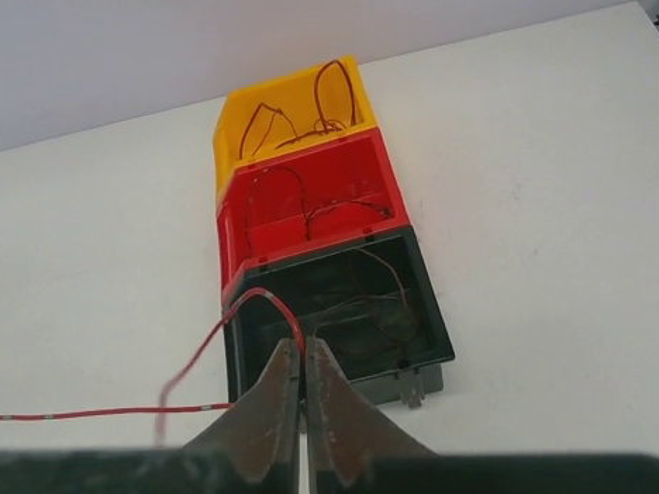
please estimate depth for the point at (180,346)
0.511 m.
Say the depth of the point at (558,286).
0.464 m.
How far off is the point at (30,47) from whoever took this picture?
0.665 m.
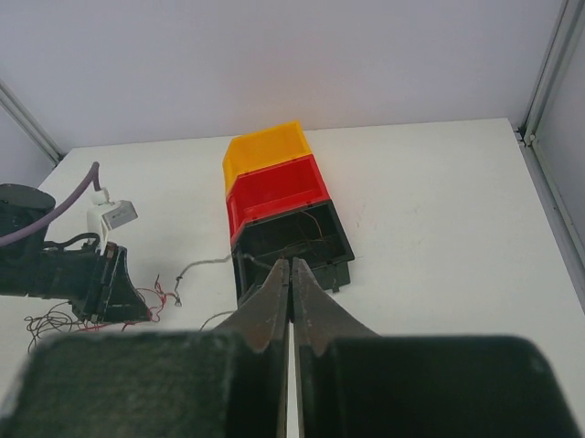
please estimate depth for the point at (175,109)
0.843 m.
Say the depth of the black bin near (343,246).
0.494 m.
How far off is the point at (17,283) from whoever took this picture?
0.382 m.
